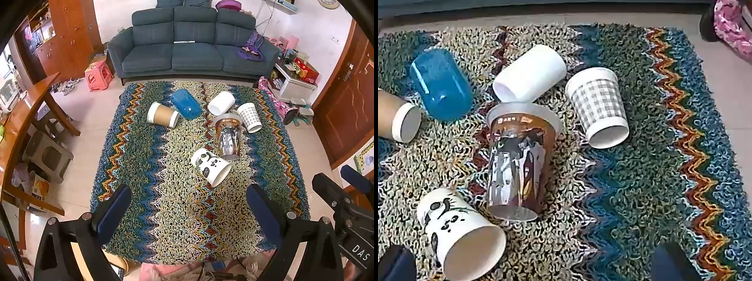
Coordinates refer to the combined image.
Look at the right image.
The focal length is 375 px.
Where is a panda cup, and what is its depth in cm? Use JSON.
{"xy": [460, 234], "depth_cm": 32.6}
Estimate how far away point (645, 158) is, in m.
0.453
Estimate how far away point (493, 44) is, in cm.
61.0
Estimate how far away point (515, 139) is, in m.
0.392
